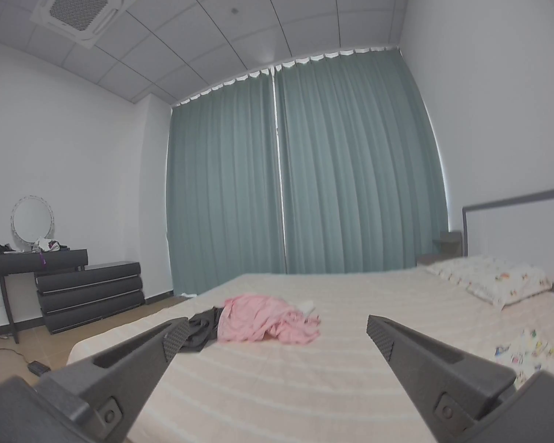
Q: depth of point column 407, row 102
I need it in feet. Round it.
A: 5 feet
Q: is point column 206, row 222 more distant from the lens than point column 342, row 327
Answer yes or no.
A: Yes
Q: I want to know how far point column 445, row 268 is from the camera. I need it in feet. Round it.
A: 3 feet
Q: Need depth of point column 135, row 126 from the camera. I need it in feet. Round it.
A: 7 feet
